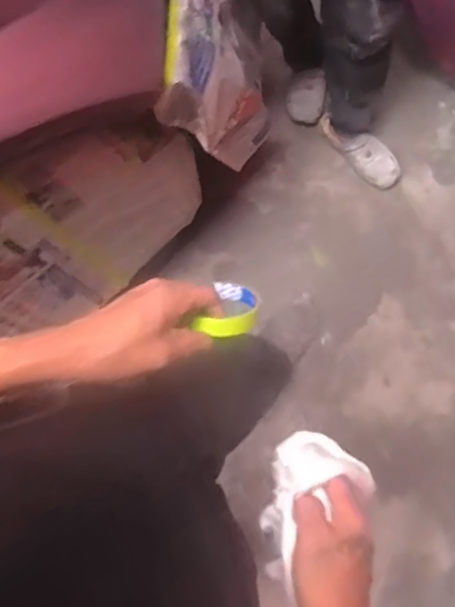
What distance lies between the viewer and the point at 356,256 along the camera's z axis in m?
1.398

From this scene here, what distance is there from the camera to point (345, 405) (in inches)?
52.13

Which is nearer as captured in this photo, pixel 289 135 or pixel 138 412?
pixel 138 412

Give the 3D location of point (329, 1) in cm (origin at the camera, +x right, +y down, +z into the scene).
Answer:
(20.1, -60.1, 99.3)

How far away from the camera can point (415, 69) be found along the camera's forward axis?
1408mm

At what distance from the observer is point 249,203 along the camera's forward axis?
4.586 feet

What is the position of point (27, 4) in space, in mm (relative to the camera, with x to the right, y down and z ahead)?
(-223, -330, 588)

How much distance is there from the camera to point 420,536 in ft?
4.003

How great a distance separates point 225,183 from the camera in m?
1.385

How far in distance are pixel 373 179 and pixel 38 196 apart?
0.843 meters

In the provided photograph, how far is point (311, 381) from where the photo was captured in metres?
1.355

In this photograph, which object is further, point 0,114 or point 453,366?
point 453,366

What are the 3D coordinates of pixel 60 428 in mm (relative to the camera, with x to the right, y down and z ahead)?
(-164, 112, 662)

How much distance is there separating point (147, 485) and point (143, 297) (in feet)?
0.718

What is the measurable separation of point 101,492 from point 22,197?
1.331ft

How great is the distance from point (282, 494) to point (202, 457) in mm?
103

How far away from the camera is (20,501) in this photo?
62.1 centimetres

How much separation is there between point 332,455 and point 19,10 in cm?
56.8

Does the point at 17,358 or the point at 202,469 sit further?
the point at 202,469

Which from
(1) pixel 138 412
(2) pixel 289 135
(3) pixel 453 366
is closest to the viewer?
(1) pixel 138 412

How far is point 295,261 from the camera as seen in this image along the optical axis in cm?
140.7

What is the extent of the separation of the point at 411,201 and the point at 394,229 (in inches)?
3.50

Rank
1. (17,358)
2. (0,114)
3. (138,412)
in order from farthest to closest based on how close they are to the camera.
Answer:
(138,412)
(0,114)
(17,358)
